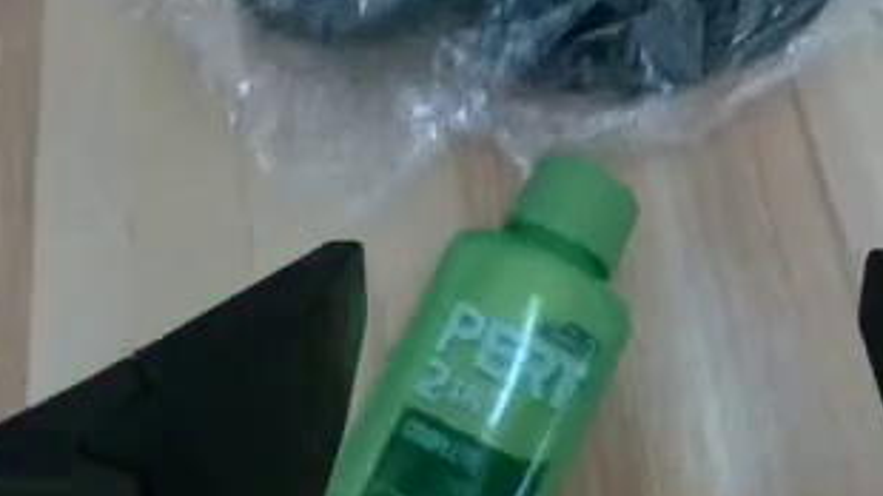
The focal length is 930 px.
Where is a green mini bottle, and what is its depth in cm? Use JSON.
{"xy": [460, 448], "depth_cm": 15.1}
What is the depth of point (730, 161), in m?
0.199
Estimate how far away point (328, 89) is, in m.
0.204
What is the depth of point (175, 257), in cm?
18.9
